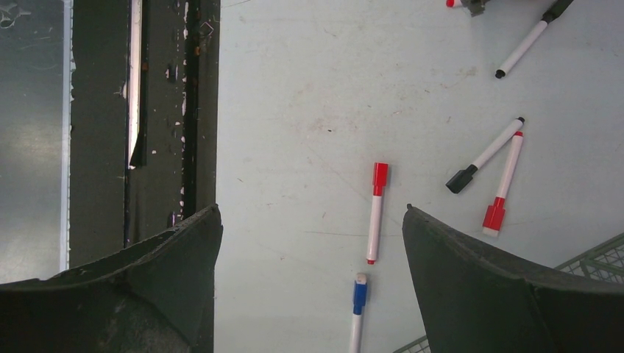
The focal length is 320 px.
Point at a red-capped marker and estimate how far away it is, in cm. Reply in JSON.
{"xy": [380, 172], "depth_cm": 32.2}
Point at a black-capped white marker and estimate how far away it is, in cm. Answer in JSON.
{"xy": [455, 184], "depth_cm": 32.4}
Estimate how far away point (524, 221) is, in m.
0.333
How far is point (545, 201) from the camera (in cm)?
33.3
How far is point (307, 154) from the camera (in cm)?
33.4
